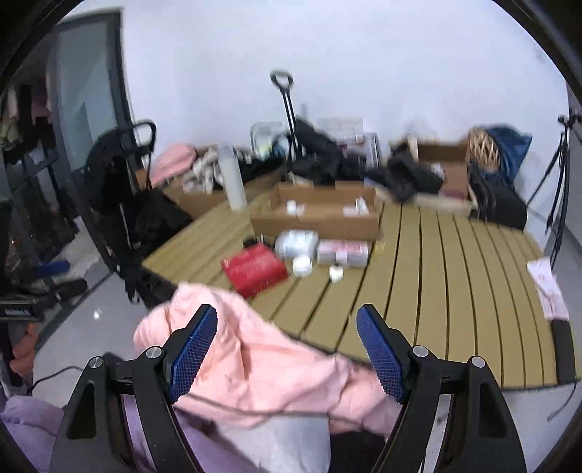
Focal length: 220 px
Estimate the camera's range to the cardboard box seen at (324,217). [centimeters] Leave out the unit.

49.8

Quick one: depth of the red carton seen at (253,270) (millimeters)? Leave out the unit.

430

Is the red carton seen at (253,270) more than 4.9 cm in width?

Yes

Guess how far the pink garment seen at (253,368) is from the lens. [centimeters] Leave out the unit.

27.1

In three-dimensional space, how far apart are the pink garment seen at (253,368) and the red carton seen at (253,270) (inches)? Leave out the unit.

7.9

